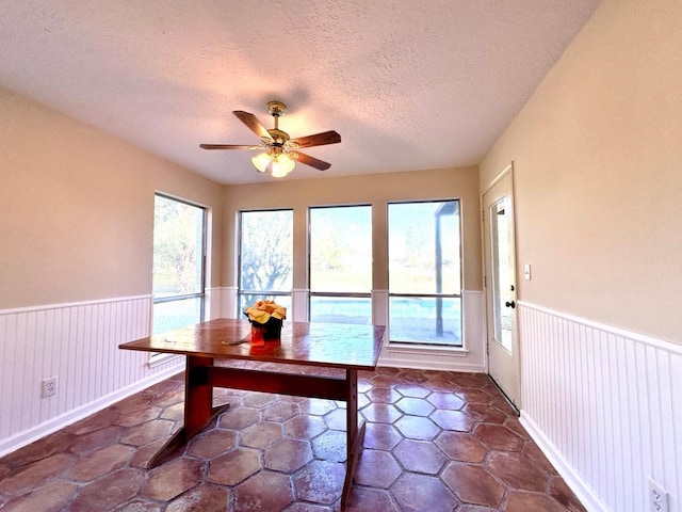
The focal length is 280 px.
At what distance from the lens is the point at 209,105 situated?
2.19 meters

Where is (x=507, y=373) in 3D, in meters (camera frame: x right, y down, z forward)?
(1.59, 1.13, 2.70)

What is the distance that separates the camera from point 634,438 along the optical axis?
47.6 inches

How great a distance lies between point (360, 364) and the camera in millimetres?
1403

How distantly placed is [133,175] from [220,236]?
4.77 feet

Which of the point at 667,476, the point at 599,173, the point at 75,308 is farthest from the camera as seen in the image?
the point at 75,308

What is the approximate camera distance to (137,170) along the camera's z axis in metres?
2.96

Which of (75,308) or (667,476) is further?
(75,308)

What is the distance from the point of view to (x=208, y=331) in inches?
82.4

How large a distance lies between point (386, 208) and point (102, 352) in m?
3.38

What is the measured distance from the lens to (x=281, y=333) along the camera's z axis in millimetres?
2068

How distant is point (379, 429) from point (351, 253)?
2.19 metres

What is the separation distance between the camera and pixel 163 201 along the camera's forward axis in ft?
11.1

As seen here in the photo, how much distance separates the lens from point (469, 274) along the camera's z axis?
3479 millimetres

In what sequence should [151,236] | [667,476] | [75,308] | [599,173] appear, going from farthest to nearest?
1. [151,236]
2. [75,308]
3. [599,173]
4. [667,476]

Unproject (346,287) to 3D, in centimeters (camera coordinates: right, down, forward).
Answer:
(8, 43, 389)

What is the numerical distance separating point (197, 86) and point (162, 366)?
2.92 meters

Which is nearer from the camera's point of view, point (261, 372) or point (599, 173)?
point (599, 173)

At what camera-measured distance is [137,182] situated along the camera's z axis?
2967 millimetres

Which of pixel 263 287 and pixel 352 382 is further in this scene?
pixel 263 287

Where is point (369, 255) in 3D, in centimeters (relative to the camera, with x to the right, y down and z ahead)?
(38, -1, 382)

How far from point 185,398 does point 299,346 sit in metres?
1.07

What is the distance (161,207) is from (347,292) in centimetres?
252
